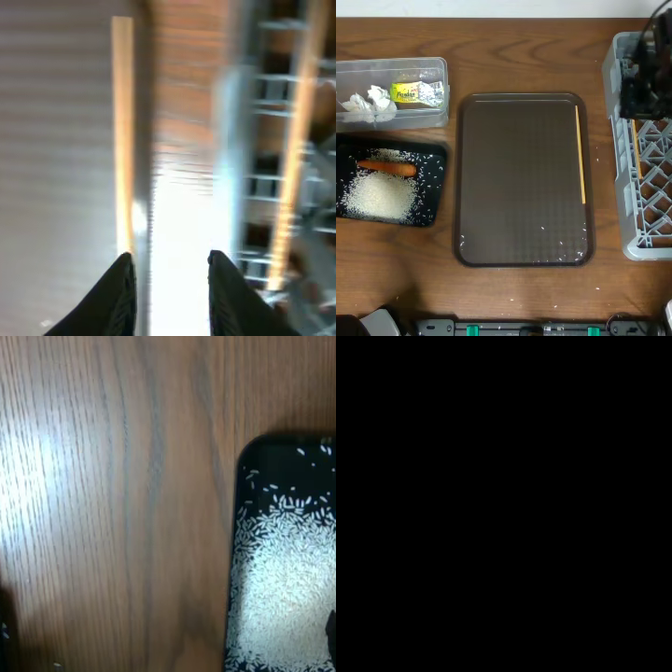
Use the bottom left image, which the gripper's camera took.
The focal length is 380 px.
[INFO] the spot at pixel (255, 339) depth from viewpoint: 280 mm
[INFO] the black tray near (263, 460) depth value: 295 mm
[INFO] camera range to the spot at pixel (96, 545): 315 mm
[INFO] distance the spot at pixel (116, 649) to the black tray near (263, 460): 207 mm
[INFO] direct distance the spot at pixel (284, 611)–the spot at pixel (255, 339): 218 mm
[INFO] lens-to-spot at pixel (284, 611) distance: 321 mm
[INFO] the spot at pixel (264, 604) camera depth: 321 mm
